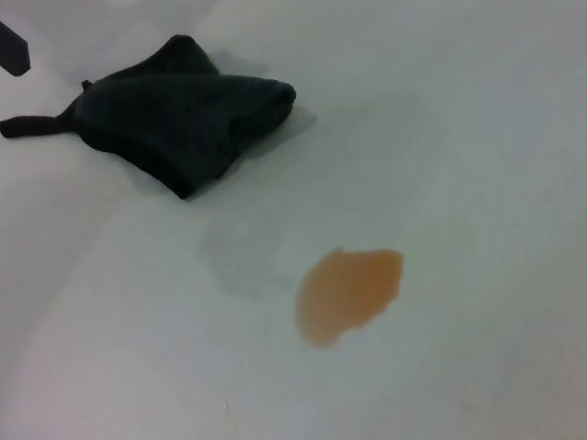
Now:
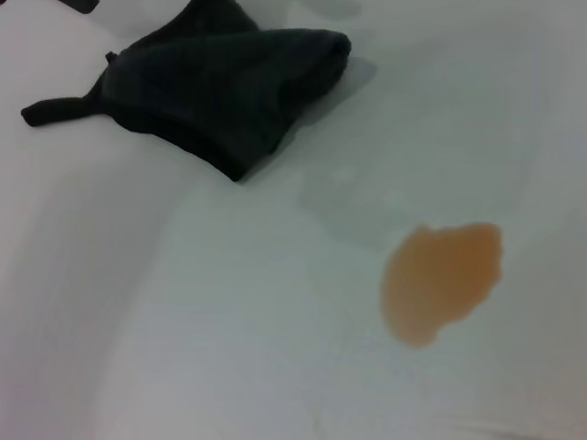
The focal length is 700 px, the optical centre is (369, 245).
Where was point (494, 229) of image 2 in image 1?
[398, 255]
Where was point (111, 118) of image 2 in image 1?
[79, 137]
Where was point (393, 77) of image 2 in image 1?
[330, 126]
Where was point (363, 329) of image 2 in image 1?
[278, 330]
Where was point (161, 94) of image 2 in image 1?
[127, 120]
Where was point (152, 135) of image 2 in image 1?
[114, 154]
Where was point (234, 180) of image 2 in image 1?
[182, 198]
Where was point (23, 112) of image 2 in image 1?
[0, 124]
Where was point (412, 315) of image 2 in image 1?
[320, 321]
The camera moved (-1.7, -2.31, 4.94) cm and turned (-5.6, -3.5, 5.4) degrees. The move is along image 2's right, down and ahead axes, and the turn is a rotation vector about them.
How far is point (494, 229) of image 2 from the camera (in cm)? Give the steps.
Same point in image 1: (398, 255)
Lens distortion: small
Without the rotation = (398, 255) rotated by (5.6, 3.5, -5.4) degrees = (439, 182)
Shift in x = 439 − 494 = -55 px
Pixels from centre = 439 − 369 = 70 px
Depth = (focal length × move right − pixels from centre × move ahead) ÷ shift = (700 × (-1.7) − 70 × 4.94) ÷ (-55) = (-1190 − 345.8) ÷ (-55) = -1535.8 ÷ (-55) = 27.9 cm
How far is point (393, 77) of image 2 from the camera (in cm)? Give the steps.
Same point in image 1: (330, 126)
Lens distortion: small
Without the rotation = (330, 126) rotated by (5.6, 3.5, -5.4) degrees = (358, 57)
Shift in x = 358 − 393 = -35 px
Pixels from centre = 358 − 369 = -11 px
Depth = (focal length × move right − pixels from centre × move ahead) ÷ shift = (700 × (-1.7) − (-11) × 4.94) ÷ (-35) = (-1190 − (-54.34)) ÷ (-35) = -1135.66 ÷ (-35) = 32.4 cm
